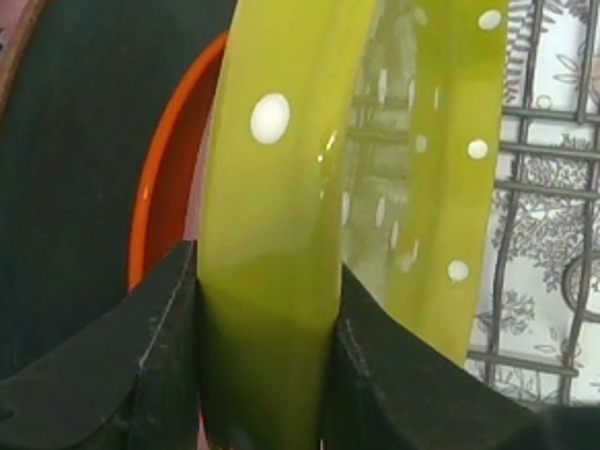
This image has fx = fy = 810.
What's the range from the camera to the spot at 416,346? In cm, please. 10 cm
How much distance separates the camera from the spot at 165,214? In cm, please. 23 cm
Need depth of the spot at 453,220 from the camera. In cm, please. 25 cm
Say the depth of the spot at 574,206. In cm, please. 33 cm
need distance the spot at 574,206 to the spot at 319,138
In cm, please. 25 cm
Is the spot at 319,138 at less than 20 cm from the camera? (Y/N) Y
